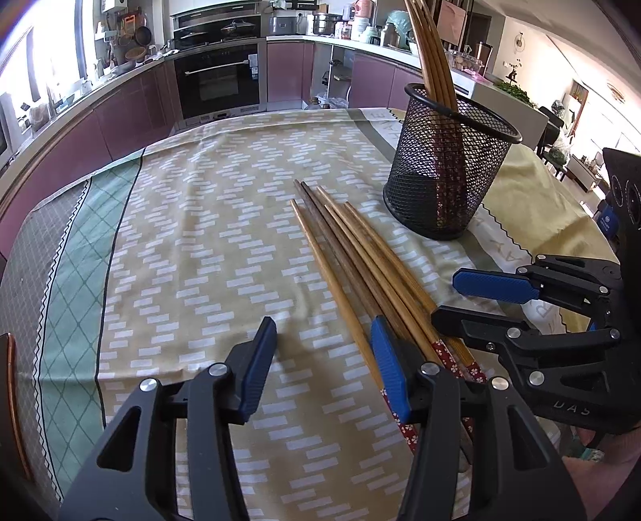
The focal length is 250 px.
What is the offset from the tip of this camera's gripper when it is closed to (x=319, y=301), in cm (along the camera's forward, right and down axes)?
(1.0, -0.2, -1.1)

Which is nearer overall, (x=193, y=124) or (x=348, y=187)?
(x=348, y=187)

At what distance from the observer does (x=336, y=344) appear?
0.125 metres

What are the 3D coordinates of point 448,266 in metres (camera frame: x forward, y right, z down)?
(0.162, 0.090, 0.005)

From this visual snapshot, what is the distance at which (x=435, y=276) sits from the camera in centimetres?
15.5

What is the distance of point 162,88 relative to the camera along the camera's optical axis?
136.3 centimetres

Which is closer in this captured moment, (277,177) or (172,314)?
(172,314)

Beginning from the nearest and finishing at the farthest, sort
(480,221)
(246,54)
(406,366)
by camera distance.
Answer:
(406,366) → (480,221) → (246,54)

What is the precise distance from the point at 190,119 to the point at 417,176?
2463mm

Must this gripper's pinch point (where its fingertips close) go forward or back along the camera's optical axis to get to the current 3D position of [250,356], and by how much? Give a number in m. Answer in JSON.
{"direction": "back", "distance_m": 0.044}

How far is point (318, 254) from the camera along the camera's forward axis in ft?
0.518

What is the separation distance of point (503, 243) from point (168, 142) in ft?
1.247

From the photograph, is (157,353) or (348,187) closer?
(157,353)

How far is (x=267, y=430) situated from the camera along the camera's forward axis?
95 mm

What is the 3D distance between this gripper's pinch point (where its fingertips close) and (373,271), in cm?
4.6

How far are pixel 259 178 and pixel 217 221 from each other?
2.31 inches

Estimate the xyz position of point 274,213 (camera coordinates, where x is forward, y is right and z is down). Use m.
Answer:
(0.179, -0.036, -0.034)

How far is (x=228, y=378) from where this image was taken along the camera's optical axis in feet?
0.240

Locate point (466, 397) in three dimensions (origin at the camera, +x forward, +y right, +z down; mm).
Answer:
(62, 48, 46)

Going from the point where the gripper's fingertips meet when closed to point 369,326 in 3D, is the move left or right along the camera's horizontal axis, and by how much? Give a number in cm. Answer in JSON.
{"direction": "right", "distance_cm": 2.7}

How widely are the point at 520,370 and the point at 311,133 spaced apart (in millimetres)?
291

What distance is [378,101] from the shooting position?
961 mm

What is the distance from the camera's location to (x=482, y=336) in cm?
9.7

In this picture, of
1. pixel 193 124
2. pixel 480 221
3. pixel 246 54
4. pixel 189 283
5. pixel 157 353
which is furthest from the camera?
pixel 193 124

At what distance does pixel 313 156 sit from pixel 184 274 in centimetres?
16.2

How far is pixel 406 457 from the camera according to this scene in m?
0.088

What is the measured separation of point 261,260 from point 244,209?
0.051 meters
